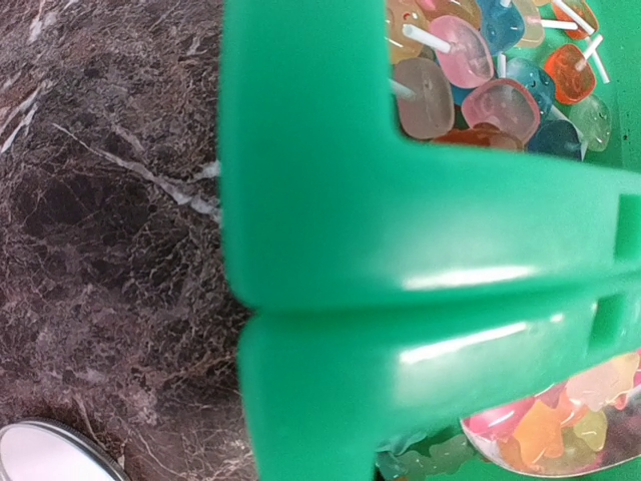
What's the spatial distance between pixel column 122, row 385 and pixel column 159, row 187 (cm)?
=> Approximately 8.2 cm.
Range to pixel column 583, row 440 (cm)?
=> Approximately 10.9 cm.
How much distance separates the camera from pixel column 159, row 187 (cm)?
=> Approximately 12.1 cm.
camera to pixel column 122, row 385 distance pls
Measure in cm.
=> Approximately 11.9 cm.
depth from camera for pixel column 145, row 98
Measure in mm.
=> Approximately 119 mm.
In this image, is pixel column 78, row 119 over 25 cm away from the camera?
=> No.
